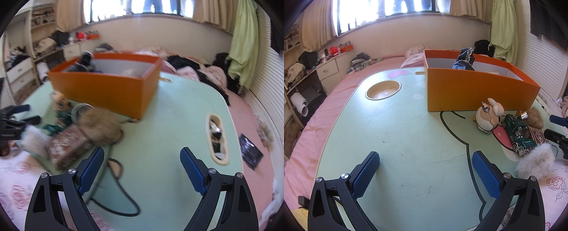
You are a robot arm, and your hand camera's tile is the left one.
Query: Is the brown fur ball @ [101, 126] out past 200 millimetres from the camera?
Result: No
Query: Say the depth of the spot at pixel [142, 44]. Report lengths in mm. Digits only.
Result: 1144
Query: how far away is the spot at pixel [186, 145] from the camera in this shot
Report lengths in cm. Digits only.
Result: 13.1
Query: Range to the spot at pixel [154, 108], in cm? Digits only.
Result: 17.8
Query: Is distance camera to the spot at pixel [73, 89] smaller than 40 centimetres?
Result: Yes
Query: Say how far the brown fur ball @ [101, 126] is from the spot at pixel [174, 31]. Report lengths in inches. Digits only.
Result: 54.0
